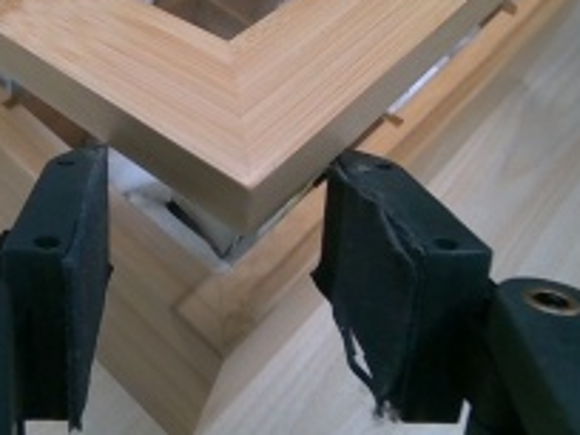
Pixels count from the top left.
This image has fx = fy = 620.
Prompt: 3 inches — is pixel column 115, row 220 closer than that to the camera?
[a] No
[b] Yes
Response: a

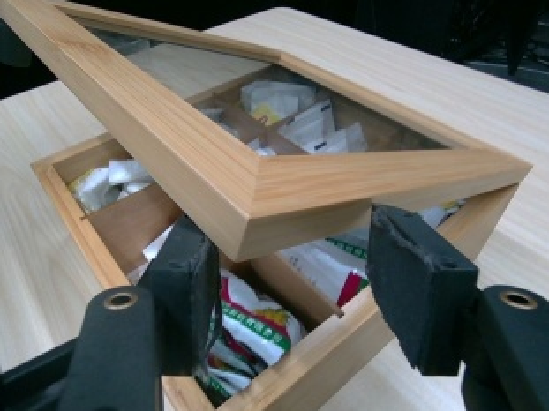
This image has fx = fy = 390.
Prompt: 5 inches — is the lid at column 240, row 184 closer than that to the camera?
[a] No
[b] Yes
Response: b

